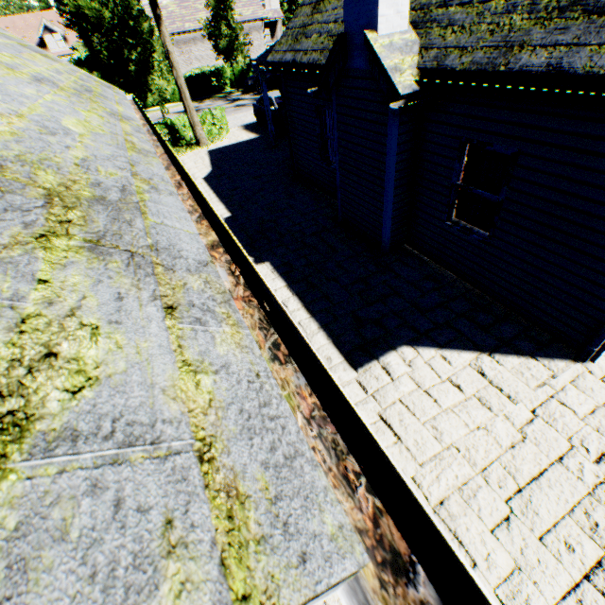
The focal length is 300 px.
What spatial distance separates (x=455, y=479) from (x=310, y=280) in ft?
14.6

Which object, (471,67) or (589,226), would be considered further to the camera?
(471,67)

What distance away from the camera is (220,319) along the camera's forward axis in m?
1.10

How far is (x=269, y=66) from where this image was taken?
952cm

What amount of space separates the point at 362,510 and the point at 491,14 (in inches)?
246

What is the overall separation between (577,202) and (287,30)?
31.2ft

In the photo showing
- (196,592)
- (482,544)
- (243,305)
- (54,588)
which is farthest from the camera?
(482,544)

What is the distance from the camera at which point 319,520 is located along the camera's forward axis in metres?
0.63

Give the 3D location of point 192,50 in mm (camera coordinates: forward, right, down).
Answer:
(30312, -11036, -25245)

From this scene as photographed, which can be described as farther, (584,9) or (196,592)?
(584,9)

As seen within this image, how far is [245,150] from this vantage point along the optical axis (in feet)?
48.6

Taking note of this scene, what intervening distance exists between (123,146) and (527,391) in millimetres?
5743

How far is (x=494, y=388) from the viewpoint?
4.42m

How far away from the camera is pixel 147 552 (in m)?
0.46

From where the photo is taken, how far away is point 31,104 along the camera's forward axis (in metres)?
2.44

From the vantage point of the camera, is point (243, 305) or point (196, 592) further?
point (243, 305)

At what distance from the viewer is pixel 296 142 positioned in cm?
1040

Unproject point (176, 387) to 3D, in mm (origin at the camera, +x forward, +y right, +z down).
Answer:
(748, -312, 209)

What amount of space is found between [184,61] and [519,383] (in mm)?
39450

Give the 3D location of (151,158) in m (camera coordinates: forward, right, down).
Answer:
(2.85, -1.42, -1.36)

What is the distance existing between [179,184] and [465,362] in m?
4.72

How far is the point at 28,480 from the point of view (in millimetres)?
466

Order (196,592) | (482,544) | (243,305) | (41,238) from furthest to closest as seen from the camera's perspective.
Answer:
1. (482,544)
2. (243,305)
3. (41,238)
4. (196,592)
